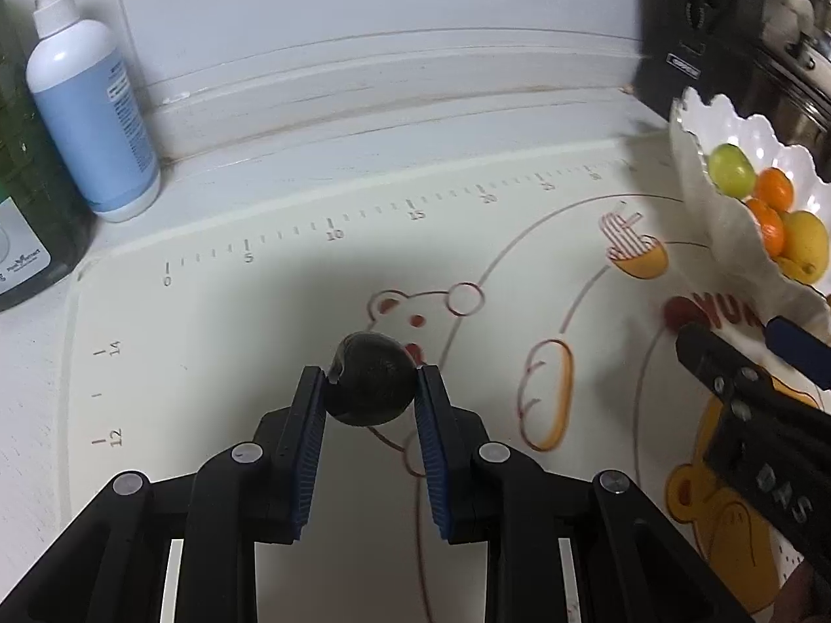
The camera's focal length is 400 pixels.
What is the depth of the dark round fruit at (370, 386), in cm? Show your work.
True size ≈ 2.9 cm
Endpoints: (356, 426), (388, 336)
Size in the image = √((388 - 356)² + (426 - 336)²) = 96 px
Distance = focal length · true size / size in the image = 400 · 2.9 / 96 = 12.1 cm
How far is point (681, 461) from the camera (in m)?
0.132
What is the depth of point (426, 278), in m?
0.204
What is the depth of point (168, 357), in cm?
17.5
